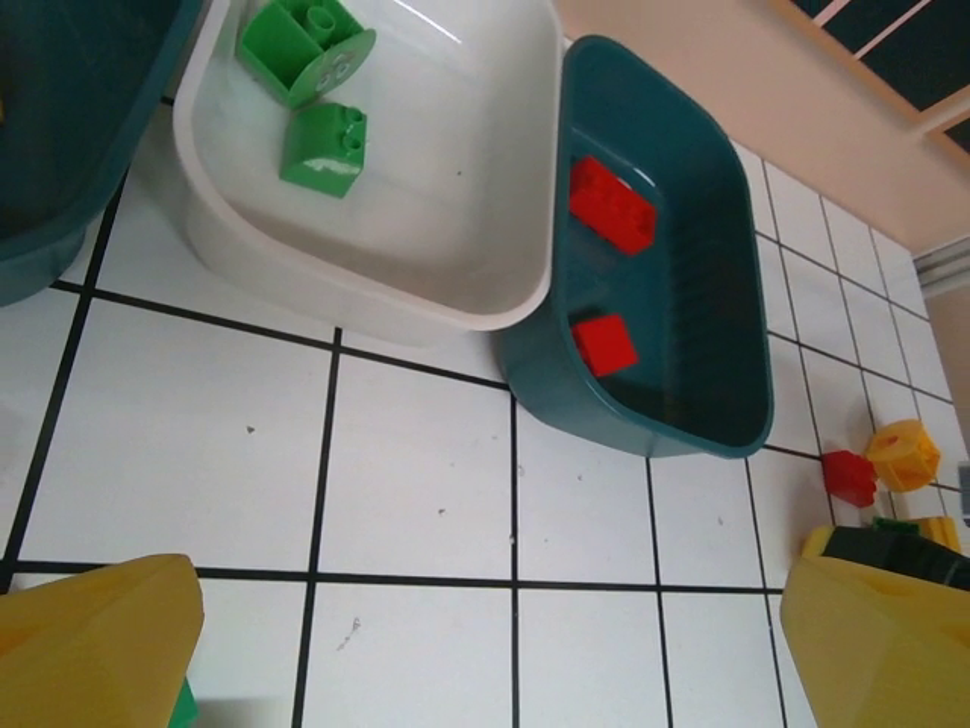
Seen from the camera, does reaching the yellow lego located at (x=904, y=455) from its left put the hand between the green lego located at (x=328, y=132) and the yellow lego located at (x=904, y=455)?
Yes.
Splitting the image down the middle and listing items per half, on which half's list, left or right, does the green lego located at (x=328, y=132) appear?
Left.
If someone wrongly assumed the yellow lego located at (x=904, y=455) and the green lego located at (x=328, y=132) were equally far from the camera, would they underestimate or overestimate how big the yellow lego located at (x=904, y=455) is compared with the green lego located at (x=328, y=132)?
Underestimate.
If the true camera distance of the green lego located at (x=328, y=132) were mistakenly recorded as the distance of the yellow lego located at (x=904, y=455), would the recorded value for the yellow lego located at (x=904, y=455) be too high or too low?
Too low.
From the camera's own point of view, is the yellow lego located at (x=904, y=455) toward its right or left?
Right.
